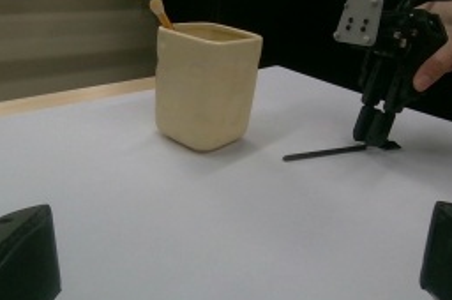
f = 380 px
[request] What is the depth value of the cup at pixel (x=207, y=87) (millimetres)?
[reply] 347 millimetres
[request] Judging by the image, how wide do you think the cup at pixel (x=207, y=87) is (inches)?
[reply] 3.8 inches
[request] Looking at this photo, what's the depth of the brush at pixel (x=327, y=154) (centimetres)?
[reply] 41.6 centimetres
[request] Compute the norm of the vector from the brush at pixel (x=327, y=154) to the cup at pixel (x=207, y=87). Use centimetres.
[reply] 15.8 centimetres
